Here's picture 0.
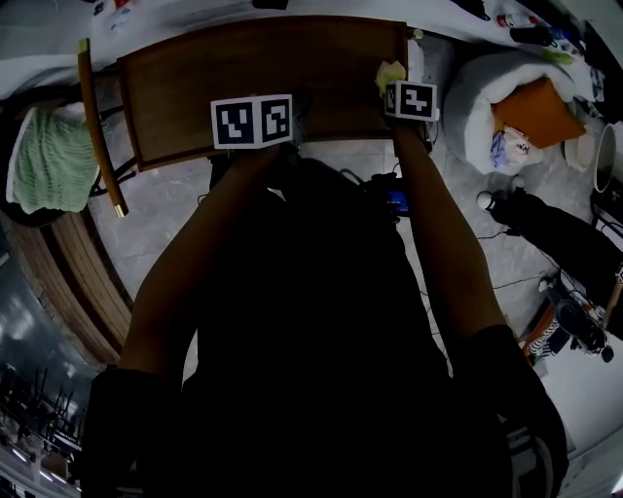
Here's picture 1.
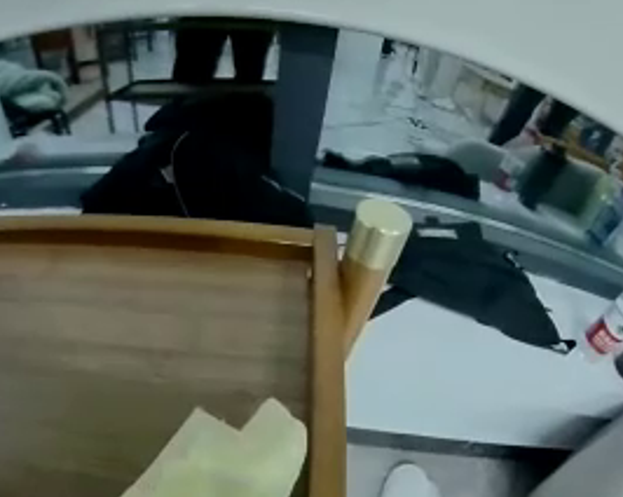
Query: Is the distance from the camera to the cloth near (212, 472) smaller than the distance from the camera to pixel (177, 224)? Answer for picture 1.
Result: yes
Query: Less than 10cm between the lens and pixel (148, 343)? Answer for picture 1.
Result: no
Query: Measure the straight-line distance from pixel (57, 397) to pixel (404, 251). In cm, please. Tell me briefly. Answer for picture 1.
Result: Going straight from pixel (57, 397) to pixel (404, 251) covers 59.3cm.
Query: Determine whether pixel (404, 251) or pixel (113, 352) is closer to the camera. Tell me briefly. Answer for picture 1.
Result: The nearer to the camera, of pixel (404, 251) and pixel (113, 352), is pixel (113, 352).
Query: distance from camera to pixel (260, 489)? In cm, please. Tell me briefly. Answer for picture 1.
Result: The distance between the lens and pixel (260, 489) is 9.6cm.
